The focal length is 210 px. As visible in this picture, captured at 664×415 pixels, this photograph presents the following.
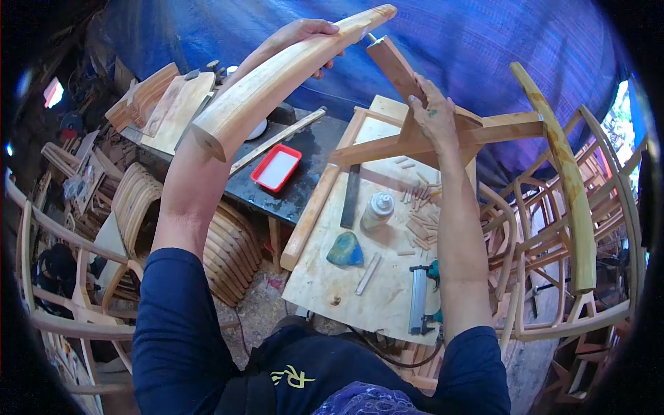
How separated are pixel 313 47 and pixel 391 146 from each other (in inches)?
14.61

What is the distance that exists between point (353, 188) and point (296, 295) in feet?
1.227

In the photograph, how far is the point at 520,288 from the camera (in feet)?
2.136

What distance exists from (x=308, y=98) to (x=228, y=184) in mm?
764

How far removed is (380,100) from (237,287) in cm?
130.6

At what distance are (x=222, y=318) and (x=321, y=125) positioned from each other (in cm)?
141.6

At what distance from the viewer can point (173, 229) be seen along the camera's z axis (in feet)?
0.633

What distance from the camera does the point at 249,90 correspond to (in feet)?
0.578

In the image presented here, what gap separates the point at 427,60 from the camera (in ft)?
2.772

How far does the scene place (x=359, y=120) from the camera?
0.828 meters

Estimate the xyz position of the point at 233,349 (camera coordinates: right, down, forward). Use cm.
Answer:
(-66.2, 104.8, 109.9)

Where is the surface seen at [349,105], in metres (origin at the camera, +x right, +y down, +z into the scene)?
(0.130, -0.574, 1.217)

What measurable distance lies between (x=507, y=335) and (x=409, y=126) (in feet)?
3.371

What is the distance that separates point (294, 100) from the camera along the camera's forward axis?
1.225m

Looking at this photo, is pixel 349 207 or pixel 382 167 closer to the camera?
pixel 349 207

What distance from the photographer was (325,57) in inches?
10.16

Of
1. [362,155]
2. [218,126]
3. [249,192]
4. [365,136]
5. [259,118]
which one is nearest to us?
[218,126]

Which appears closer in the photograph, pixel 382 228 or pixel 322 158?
pixel 382 228

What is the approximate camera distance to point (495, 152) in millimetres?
997

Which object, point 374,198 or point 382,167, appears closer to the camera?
point 374,198

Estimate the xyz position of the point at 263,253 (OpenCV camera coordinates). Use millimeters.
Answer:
(-467, 389, 1436)

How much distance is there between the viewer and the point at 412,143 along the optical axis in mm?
500

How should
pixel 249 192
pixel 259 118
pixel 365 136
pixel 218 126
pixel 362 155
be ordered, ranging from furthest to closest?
pixel 365 136, pixel 249 192, pixel 362 155, pixel 259 118, pixel 218 126
